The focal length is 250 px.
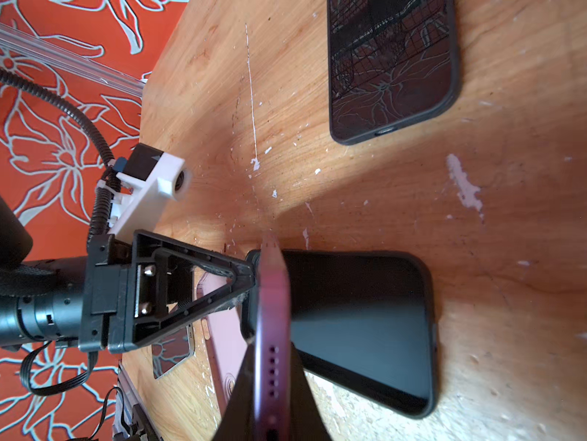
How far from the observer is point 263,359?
0.062m

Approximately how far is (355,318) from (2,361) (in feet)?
2.521

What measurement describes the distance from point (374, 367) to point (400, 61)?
0.161 m

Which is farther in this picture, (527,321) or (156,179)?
(156,179)

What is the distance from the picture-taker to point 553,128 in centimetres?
10.7

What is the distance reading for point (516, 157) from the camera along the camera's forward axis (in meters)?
0.114

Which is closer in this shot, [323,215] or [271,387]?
[271,387]

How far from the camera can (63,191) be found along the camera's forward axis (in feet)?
1.876

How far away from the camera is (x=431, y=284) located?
0.433 feet

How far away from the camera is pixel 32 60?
54.5 cm

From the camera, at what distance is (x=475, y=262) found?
121 mm

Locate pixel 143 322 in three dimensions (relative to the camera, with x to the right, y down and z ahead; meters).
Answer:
(-0.087, 0.055, 0.137)

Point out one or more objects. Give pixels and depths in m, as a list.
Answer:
- case [368,329]: 0.149 m

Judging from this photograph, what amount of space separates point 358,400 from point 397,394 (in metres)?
0.028

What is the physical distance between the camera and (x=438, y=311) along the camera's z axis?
13.0 centimetres

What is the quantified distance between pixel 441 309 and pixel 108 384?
0.813 m

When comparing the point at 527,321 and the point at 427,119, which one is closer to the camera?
the point at 527,321

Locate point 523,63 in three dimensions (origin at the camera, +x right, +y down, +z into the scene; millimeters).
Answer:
(98, -63, 114)
